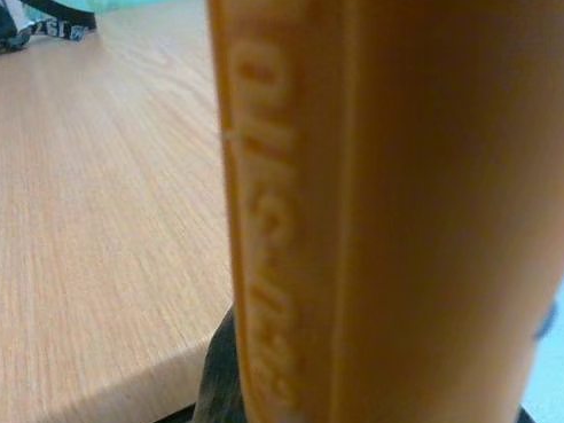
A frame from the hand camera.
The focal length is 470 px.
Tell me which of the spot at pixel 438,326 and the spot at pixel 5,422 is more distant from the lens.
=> The spot at pixel 5,422.
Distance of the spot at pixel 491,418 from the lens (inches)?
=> ~2.4 inches.
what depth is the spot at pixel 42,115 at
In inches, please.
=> ~14.9 inches.
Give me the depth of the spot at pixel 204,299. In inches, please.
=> ~7.1 inches.
